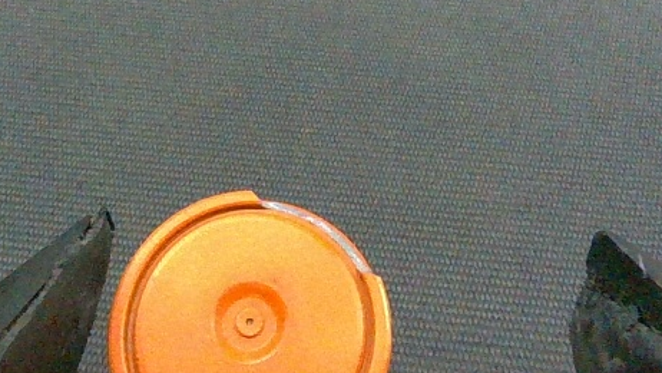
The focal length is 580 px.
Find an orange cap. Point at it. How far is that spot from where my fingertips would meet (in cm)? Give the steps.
Where the fingertips would meet: at (326, 232), depth ~ 10.1 cm
Orange cap: at (251, 324), depth ~ 9.3 cm
Ahead = object depth - fingertip depth = 9.3 - 10.1 = -0.8 cm
Right of the fingertips ~ -1.3 cm
Down from the fingertips ~ 1.3 cm
Total distance = sqrt(ahead**2 + right**2 + down**2) = sqrt((-0.8)**2 + (-1.3)**2 + 1.3**2) = 2.0 cm
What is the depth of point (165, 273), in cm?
9.6
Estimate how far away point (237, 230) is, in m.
0.099
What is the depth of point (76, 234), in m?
0.089
